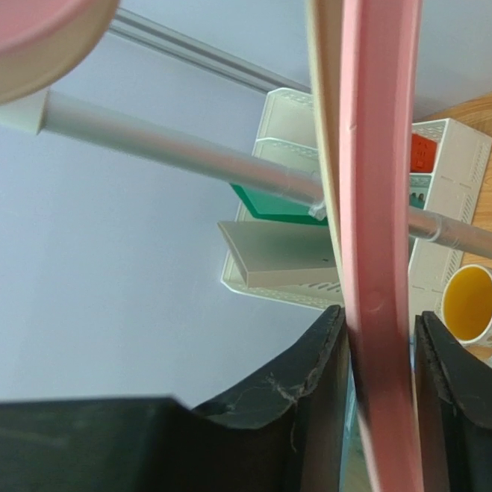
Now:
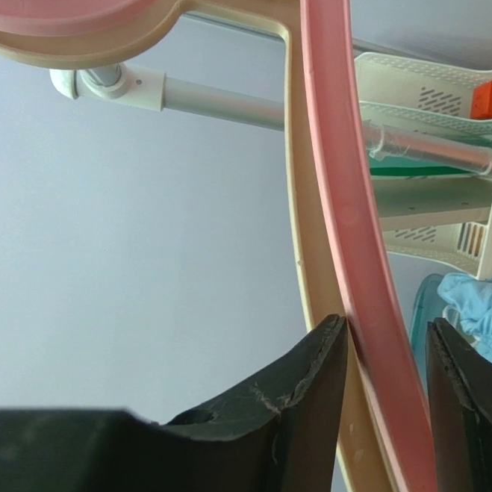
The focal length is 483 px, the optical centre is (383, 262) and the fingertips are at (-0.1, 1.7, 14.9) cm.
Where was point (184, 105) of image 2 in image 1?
[68, 129]
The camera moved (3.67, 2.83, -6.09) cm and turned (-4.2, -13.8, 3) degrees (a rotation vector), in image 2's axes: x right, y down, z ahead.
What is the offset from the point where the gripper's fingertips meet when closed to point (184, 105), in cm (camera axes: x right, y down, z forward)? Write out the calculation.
Match in image 1: (68, 129)
Lens distortion: small, but there's too little parallax to triangulate reliably
Estimated depth ≈ 32.2 cm
Right of the camera ≈ -13.4 cm
Down from the camera ≈ -10.6 cm
Offset = (right, down, depth) - fingertips = (-13.4, -10.6, 32.2) - (-0.1, 1.7, 14.9) = (-13.3, -12.3, 17.3) cm
Between the fingers? no
